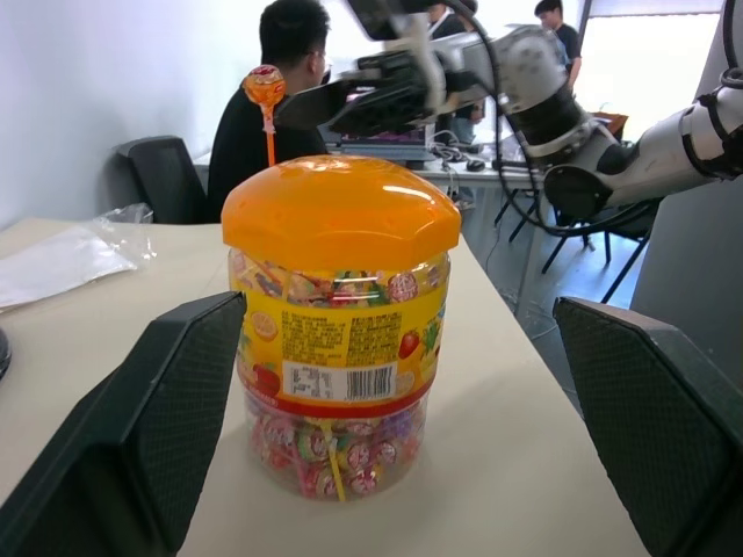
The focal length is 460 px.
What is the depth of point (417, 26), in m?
0.30
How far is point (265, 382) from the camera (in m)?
0.26
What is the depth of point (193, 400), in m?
0.07
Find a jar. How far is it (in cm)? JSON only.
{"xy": [339, 240], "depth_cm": 21.9}
